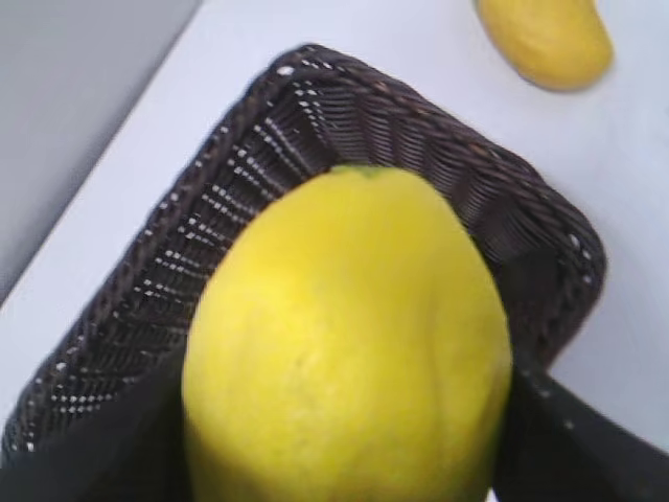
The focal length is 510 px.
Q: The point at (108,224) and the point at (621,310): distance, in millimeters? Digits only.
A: 380
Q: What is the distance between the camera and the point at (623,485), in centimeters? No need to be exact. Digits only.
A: 7
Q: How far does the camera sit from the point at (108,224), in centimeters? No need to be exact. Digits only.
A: 42
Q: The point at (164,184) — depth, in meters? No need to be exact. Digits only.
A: 0.42
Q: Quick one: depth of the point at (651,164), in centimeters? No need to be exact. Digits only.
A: 32
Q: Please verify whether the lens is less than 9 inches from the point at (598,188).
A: No.
